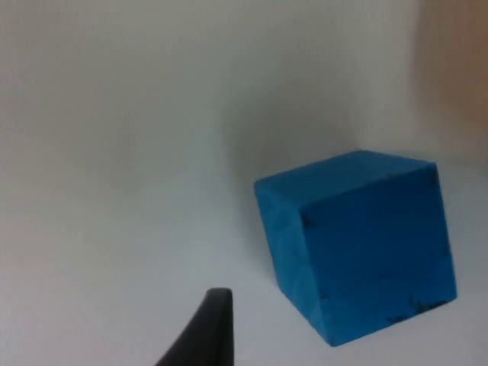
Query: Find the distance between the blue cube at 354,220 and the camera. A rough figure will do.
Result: Approximately 6 inches.
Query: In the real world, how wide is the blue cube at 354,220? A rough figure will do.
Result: 3 inches, roughly.
